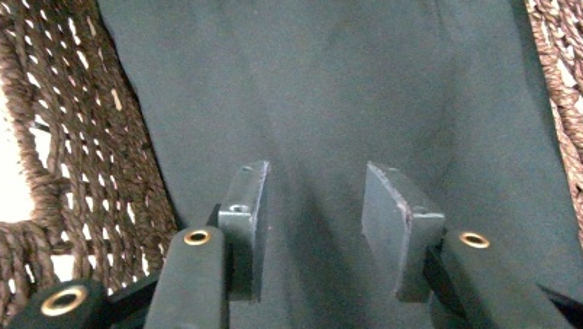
camera-to-dark green garment located at (341, 76) distance: 0.132 metres
distance from camera to the brown wicker basket located at (73, 134): 0.142 metres
the surface at (387, 74) depth value: 0.128 metres
line length the brown wicker basket located at (73, 134) to the dark green garment located at (341, 76): 0.124 metres
viewer distance to the surface at (483, 28): 0.140 metres
the surface at (65, 157) z-depth: 0.133 metres
